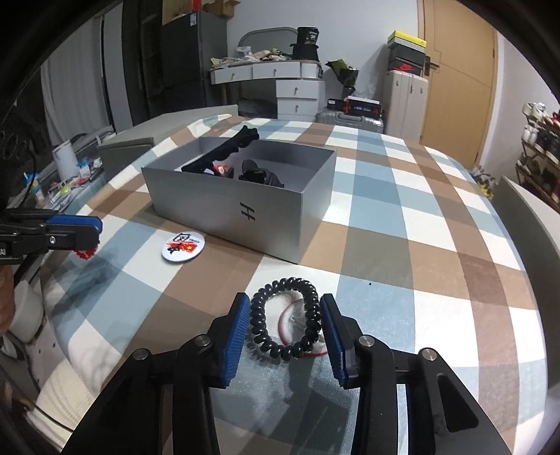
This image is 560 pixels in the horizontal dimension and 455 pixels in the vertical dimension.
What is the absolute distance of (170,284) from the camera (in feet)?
0.510

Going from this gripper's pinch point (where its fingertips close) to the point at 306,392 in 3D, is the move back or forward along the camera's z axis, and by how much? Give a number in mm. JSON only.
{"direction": "back", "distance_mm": 29}

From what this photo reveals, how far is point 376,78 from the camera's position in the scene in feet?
4.666

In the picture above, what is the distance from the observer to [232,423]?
0.281ft

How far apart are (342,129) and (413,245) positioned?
436 mm

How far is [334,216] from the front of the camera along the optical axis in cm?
21.8

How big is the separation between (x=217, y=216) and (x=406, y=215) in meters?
0.205

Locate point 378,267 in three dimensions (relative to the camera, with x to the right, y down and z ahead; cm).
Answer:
(7.8, 2.0, 16.8)

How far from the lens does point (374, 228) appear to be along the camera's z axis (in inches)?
8.06

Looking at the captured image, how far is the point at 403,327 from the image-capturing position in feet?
0.416

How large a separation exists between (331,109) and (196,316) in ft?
5.300

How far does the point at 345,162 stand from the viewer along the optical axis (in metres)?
0.328

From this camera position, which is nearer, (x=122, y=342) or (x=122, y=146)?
(x=122, y=342)

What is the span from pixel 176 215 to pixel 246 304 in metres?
0.145

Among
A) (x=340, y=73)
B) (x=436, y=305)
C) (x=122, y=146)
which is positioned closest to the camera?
(x=436, y=305)

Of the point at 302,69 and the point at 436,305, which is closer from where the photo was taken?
the point at 436,305

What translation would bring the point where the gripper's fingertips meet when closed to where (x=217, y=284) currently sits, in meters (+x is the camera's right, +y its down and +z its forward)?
(-0.053, -0.005, 0.028)

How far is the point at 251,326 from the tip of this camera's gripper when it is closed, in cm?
2.9

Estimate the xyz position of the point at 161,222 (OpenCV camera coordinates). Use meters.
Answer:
(-0.140, -0.023, 0.215)

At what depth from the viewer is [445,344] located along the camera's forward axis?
0.112 meters

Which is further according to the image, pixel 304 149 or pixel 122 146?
pixel 122 146

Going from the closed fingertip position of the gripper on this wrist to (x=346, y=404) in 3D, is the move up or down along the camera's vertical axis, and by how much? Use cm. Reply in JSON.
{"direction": "down", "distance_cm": 5.5}

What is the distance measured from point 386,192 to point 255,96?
212.4cm

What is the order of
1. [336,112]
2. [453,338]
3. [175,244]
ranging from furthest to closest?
[336,112]
[175,244]
[453,338]

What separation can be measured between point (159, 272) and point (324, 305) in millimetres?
142

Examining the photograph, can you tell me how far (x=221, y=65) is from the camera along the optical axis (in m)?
1.355

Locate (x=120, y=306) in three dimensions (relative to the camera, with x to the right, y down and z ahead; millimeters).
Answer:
(-138, 53, 136)
